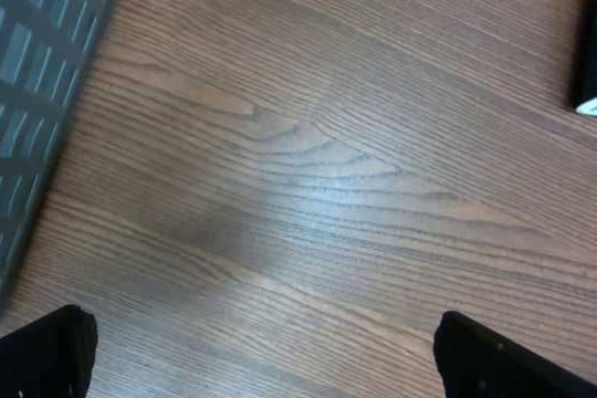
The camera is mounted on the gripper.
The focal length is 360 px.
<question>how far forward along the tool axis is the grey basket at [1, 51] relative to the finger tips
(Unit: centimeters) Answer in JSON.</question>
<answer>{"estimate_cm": 9.1}</answer>
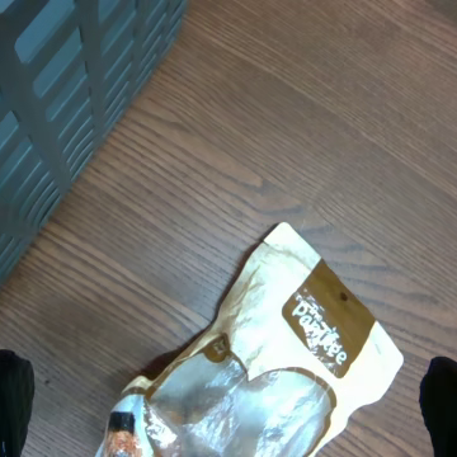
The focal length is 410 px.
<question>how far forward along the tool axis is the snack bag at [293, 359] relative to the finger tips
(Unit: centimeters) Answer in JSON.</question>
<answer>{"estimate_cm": 15.2}</answer>
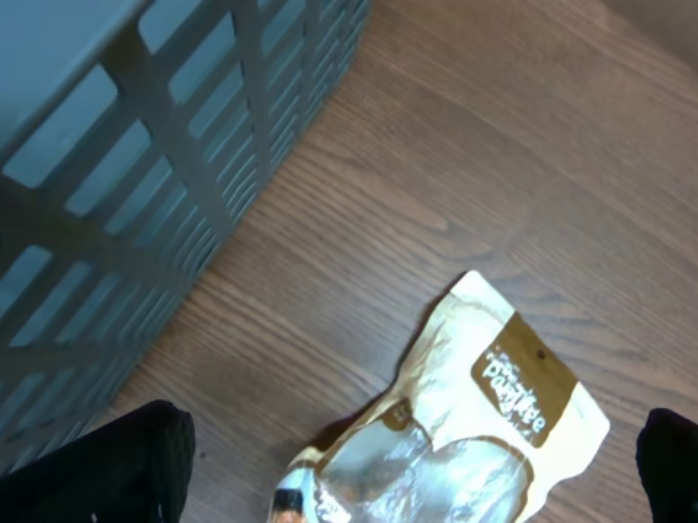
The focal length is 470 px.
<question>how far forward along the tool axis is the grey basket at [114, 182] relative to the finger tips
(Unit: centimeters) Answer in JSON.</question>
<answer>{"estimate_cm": 4.4}</answer>
